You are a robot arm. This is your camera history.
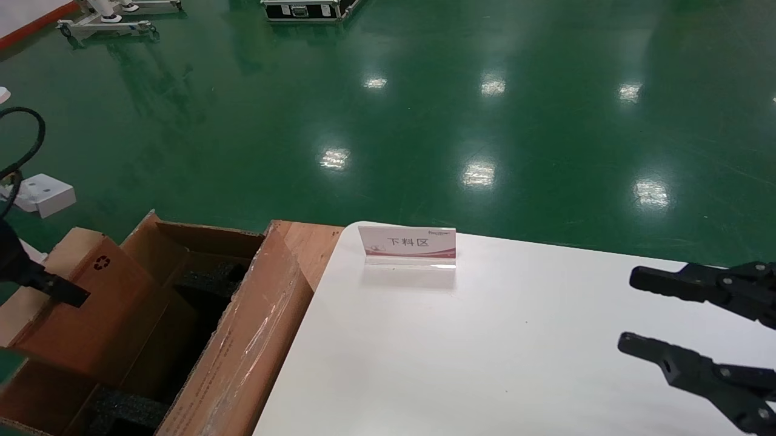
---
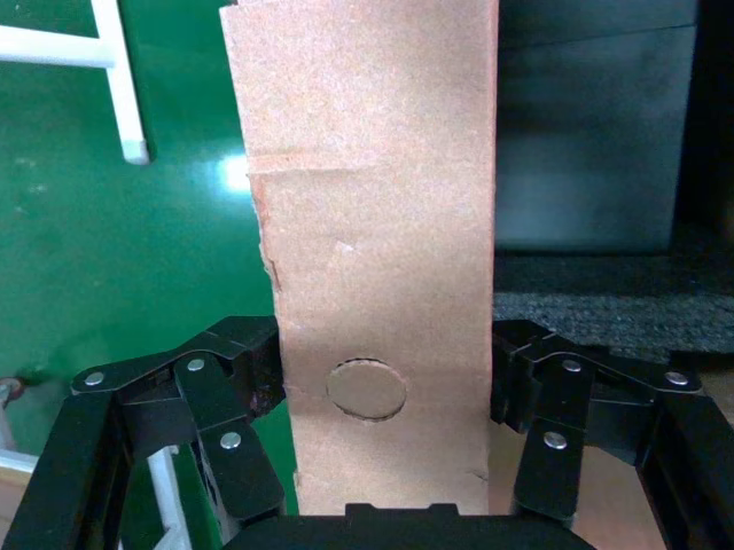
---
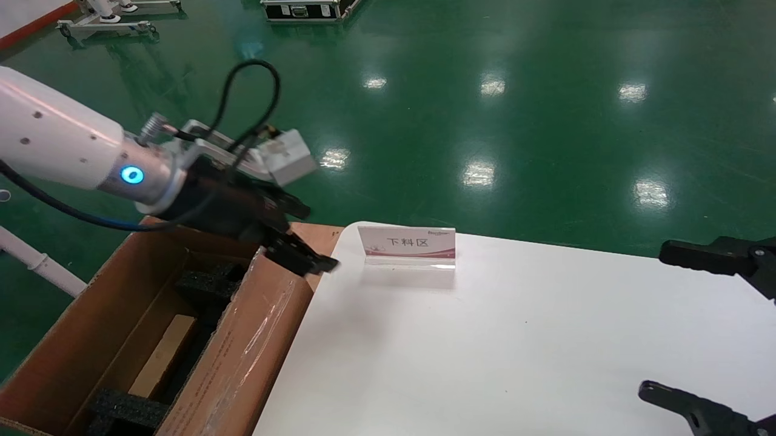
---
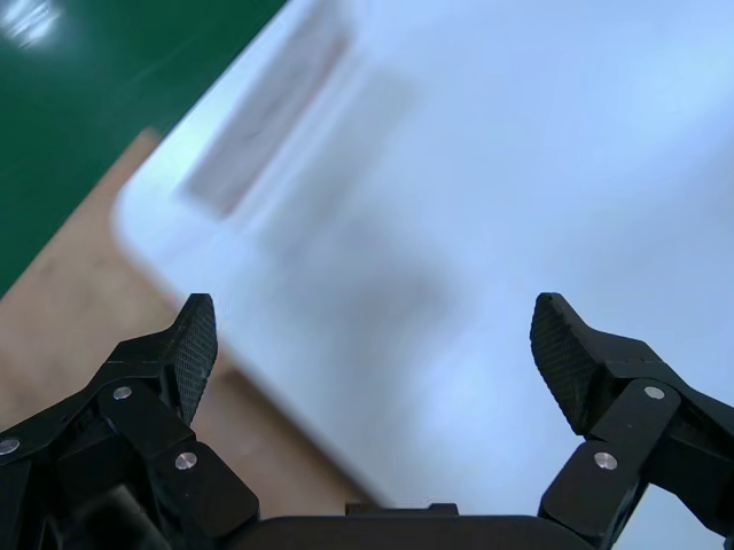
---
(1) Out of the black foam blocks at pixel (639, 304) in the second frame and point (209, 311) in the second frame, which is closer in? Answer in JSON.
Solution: {"estimate": "black foam blocks at pixel (639, 304) in the second frame"}
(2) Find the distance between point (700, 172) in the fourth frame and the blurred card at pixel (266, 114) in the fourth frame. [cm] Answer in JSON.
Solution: {"estimate_cm": 33.3}
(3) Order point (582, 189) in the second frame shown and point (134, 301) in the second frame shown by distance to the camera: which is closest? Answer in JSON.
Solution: {"estimate": "point (582, 189) in the second frame shown"}
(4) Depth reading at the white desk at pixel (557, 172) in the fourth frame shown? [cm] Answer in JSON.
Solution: {"estimate_cm": 39.8}
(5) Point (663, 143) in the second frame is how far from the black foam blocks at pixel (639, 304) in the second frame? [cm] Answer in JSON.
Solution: {"estimate_cm": 12.9}
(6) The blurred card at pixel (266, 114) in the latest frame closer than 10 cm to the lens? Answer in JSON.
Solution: {"estimate": false}
